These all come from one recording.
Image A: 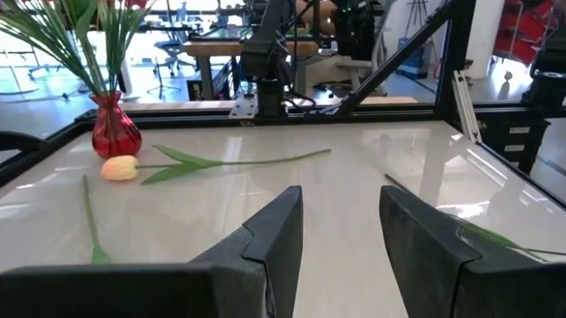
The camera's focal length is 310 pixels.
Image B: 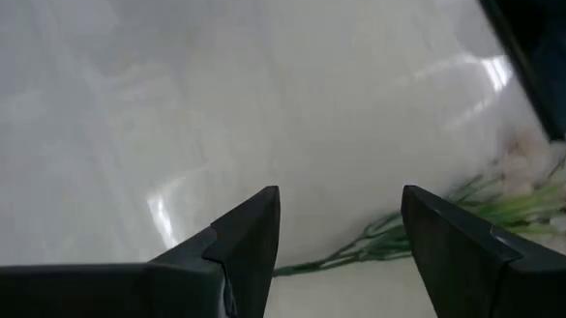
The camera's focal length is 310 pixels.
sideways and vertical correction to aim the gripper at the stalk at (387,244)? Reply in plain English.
The planar move that aligns the end effector with the stalk at (387,244) is 4.9 centimetres right and 10.4 centimetres down.
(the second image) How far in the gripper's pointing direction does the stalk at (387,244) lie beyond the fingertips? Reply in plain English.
Moving straight along its axis, the tool tip reaches the level of the stalk at (387,244) after 11.3 centimetres.
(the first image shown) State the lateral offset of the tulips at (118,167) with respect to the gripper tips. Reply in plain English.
The left/right gap between the gripper fingers and the tulips at (118,167) measures 27.8 centimetres left.
